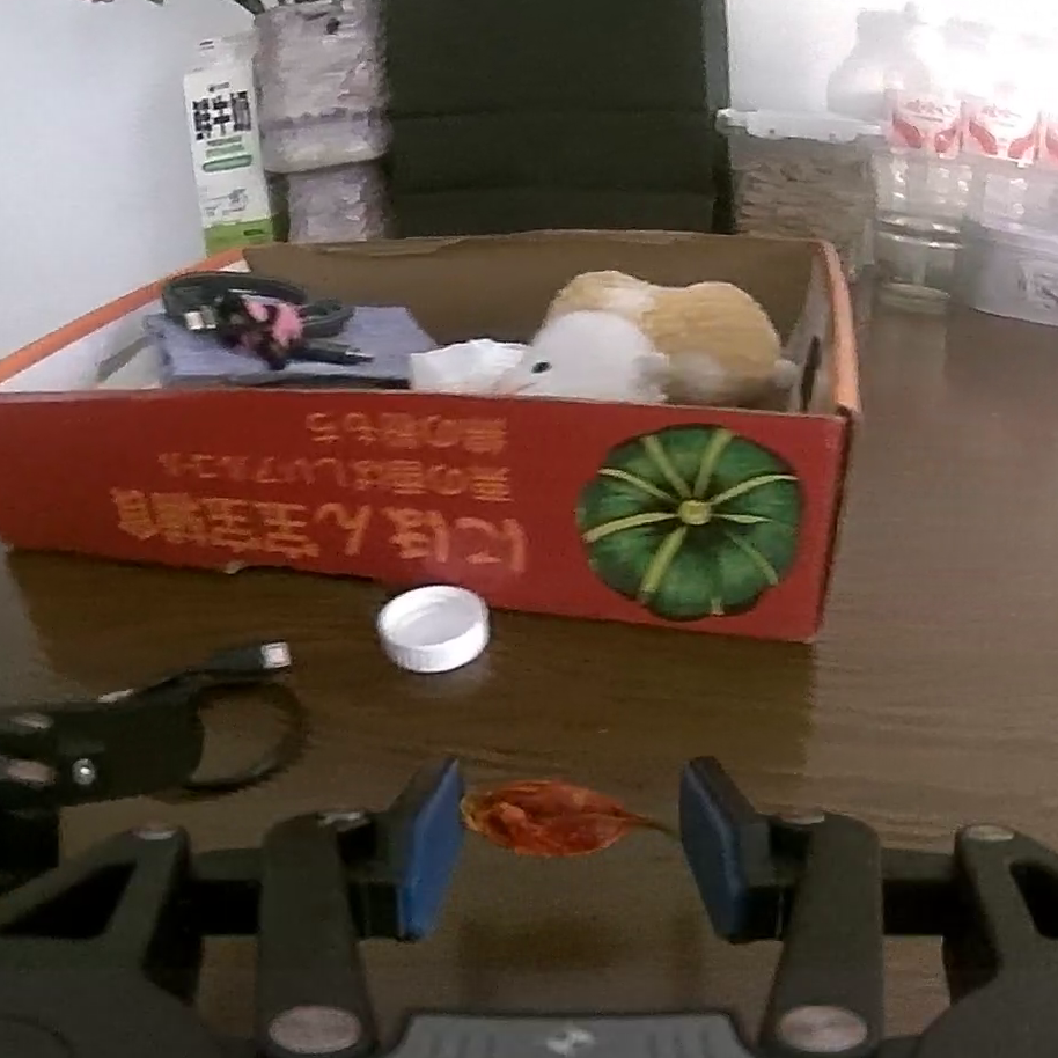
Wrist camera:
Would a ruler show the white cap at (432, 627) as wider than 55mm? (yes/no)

No

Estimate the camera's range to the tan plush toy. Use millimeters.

354mm

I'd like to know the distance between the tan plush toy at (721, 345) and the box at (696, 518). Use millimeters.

154mm

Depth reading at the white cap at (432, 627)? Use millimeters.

248mm

